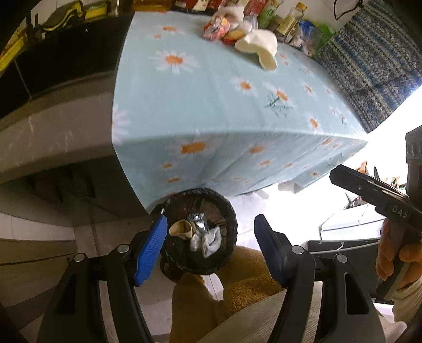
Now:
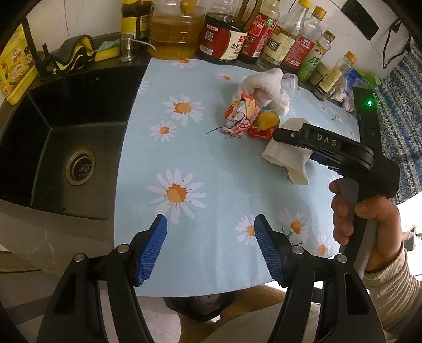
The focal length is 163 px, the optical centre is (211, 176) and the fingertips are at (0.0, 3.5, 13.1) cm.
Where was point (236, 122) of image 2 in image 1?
[214, 29]
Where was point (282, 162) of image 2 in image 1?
[254, 46]
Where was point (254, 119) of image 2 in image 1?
[227, 29]
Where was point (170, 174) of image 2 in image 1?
[168, 52]
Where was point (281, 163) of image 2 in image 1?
[252, 47]
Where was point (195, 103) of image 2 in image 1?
[178, 27]
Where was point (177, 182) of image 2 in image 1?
[174, 55]
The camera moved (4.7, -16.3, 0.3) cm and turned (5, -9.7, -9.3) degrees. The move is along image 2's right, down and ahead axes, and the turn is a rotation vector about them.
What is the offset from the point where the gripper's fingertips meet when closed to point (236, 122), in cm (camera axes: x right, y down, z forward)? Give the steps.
Match in image 1: (214, 29)
Lens distortion: too large to triangulate
Estimated depth ≈ 21.5 cm
Right of the camera ≈ 3.4 cm
Down from the camera ≈ -7.4 cm
From the fingertips = (right, down, depth) - fingertips = (3.4, -7.4, 21.5) - (0.0, 3.5, 13.1) = (3.4, -10.9, 8.4) cm
Would the fingertips close on that exact spot? no
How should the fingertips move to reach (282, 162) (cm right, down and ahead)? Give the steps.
Match in image 1: (254, 46)
Lens distortion: too large to triangulate
Estimated depth ≈ 20.0 cm
Right of the camera ≈ 9.3 cm
Down from the camera ≈ -1.9 cm
From the fingertips = (right, down, depth) - fingertips = (9.3, -1.9, 20.0) - (0.0, 3.5, 13.1) = (9.3, -5.4, 6.9) cm
Would the fingertips close on that exact spot? no
